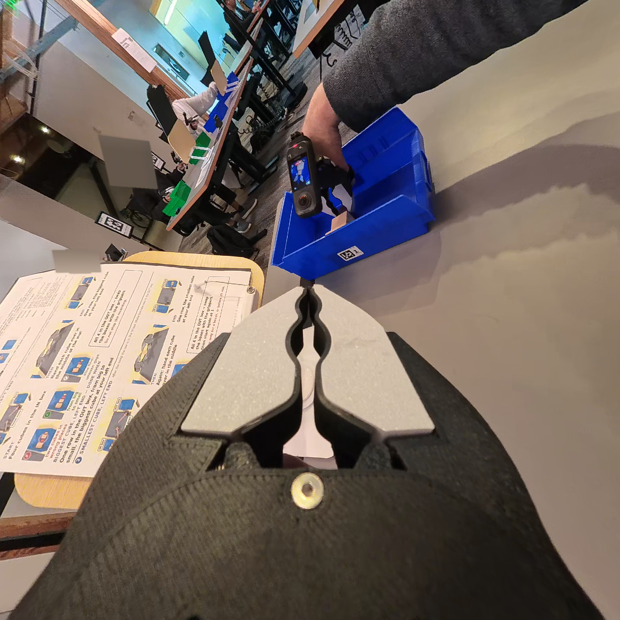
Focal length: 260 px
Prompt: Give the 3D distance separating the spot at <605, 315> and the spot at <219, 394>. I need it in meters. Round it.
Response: 0.35 m.

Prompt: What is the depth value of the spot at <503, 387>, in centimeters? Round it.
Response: 28 cm.

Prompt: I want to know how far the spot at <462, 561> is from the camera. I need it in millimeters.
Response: 41 mm.

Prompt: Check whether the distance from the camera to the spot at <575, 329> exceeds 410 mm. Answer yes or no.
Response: No.

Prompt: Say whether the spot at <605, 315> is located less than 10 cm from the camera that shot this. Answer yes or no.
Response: No.

